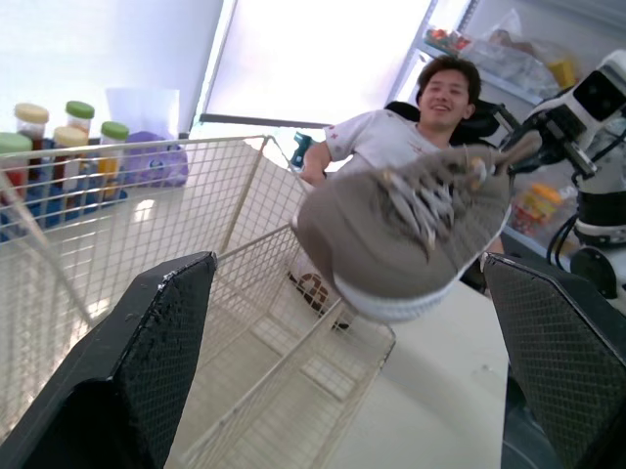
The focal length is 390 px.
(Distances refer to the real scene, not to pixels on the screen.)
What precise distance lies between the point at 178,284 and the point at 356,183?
192 mm

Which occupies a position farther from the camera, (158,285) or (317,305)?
(317,305)

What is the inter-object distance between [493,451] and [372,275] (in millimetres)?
390

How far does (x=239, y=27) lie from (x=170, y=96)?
590 millimetres

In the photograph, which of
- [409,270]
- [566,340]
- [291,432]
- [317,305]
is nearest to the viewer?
[566,340]

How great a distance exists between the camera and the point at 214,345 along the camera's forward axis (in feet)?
1.410

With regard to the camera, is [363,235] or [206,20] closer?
[363,235]

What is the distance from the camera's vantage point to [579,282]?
0.240 feet

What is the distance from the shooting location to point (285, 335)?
19.02 inches

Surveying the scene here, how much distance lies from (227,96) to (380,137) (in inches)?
20.77

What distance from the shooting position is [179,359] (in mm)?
76

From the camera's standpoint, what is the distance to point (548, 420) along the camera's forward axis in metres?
0.073

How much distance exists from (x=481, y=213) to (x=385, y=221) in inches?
3.05

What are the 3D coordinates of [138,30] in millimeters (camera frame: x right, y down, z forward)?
(-397, -448, 854)

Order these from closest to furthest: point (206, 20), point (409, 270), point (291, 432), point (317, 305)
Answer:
point (409, 270)
point (291, 432)
point (317, 305)
point (206, 20)

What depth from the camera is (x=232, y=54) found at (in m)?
1.145

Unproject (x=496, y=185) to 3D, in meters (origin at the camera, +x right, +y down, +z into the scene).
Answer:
(0.133, -0.034, 0.282)

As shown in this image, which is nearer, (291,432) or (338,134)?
(291,432)

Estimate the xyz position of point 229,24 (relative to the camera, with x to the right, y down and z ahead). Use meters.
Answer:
(-0.241, -0.576, 1.069)

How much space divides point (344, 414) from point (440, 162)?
0.291 m

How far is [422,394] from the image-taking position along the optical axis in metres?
0.499

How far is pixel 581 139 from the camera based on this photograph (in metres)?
0.354

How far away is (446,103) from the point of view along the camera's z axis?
3.188 ft
